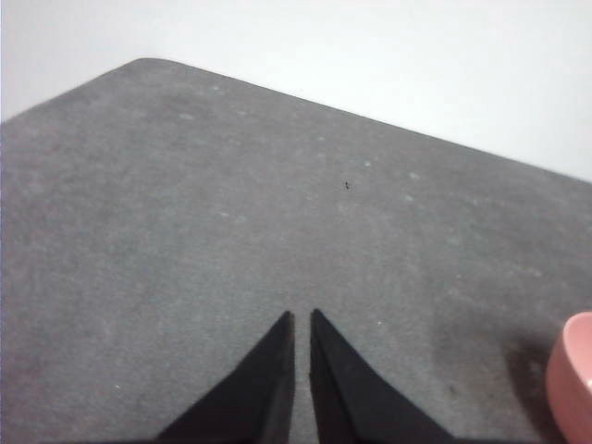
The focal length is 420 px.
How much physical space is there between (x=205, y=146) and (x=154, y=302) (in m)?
0.24

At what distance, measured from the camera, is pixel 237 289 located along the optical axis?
0.30m

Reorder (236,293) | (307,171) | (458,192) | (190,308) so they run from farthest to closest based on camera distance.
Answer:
(458,192) → (307,171) → (236,293) → (190,308)

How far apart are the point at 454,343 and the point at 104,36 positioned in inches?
26.18

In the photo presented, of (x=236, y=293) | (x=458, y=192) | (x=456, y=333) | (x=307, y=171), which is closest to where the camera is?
(x=236, y=293)

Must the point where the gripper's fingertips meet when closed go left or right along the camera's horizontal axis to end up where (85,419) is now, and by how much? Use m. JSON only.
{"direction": "left", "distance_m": 0.103}

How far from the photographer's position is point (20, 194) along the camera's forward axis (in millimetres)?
317

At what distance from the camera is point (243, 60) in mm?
666

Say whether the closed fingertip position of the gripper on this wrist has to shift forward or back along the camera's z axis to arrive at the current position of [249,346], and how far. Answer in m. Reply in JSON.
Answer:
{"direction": "forward", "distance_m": 0.135}

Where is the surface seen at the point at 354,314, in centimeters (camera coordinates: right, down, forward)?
(3.8, 6.7, 30.6)

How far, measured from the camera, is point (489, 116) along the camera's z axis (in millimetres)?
686

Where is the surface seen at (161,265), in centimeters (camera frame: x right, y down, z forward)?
(-9.9, 3.0, 29.4)

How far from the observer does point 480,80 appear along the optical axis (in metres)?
0.66

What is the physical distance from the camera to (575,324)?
27.2cm

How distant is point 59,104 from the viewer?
45.3 centimetres

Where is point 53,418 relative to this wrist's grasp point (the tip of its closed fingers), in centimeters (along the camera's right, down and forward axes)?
(-11.7, 6.1, 7.2)

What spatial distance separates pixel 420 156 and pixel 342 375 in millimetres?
572

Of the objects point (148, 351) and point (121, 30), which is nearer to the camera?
point (148, 351)

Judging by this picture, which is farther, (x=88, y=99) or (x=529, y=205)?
(x=529, y=205)

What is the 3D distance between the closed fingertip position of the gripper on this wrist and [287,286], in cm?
19.0

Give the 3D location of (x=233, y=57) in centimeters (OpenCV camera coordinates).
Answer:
(-10.9, -26.0, 66.5)

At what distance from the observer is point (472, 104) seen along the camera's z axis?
67.8cm

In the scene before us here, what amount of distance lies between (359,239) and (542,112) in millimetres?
479

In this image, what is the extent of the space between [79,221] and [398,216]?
0.981 feet

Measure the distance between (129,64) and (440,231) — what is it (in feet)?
1.63

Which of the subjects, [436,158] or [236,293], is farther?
[436,158]

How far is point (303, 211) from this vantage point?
15.95 inches
